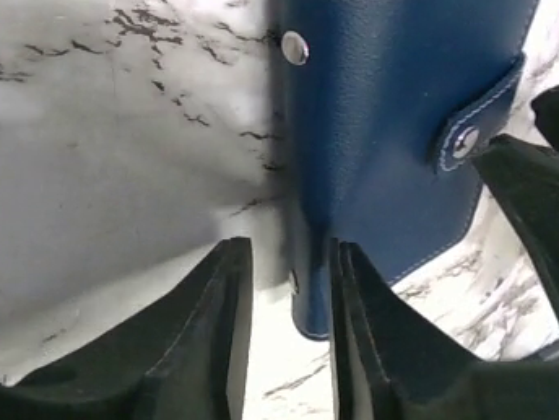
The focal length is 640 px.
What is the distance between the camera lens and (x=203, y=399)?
0.090 metres

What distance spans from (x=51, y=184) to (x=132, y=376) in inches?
2.19

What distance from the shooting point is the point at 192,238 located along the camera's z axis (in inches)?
5.97

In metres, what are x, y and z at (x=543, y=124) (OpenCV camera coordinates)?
(0.077, -0.025, 0.180)

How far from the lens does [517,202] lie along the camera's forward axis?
159 millimetres

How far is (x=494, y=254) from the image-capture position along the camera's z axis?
12.09 inches

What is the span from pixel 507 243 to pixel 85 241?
23.6cm

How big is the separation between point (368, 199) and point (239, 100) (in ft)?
0.131

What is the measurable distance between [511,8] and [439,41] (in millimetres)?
24

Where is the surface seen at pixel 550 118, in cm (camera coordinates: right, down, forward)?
(7.8, -2.7, 17.8)

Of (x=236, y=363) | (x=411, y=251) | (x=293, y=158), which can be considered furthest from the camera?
(x=411, y=251)

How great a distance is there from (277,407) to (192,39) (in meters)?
0.158

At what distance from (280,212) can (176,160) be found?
0.140ft

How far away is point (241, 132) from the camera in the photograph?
14.2cm

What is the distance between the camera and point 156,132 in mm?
126

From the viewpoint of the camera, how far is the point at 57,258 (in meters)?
0.129

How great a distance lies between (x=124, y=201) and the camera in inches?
5.17

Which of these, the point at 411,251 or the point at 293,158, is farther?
the point at 411,251

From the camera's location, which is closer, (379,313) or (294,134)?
(379,313)

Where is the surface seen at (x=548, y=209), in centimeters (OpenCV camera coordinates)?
(6.6, 0.0, 15.3)

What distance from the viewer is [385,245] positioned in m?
0.173

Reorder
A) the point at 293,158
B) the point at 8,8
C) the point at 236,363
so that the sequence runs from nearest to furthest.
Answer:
the point at 8,8 → the point at 236,363 → the point at 293,158
